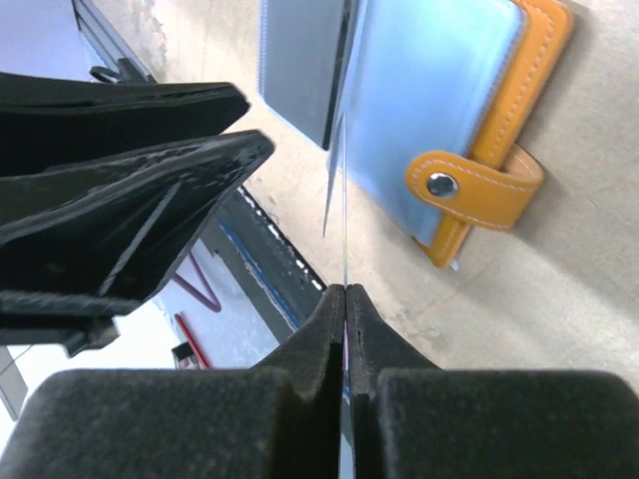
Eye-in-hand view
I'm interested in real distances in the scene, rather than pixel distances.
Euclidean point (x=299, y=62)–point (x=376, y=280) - 11.8 centimetres
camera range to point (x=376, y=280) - 23.8 centimetres
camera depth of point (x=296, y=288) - 32.4 centimetres
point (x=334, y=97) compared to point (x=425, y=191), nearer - Point (x=425, y=191)
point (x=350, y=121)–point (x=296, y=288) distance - 16.5 centimetres
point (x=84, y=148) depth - 15.2 centimetres
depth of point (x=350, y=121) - 18.8 centimetres
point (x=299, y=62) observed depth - 20.1 centimetres
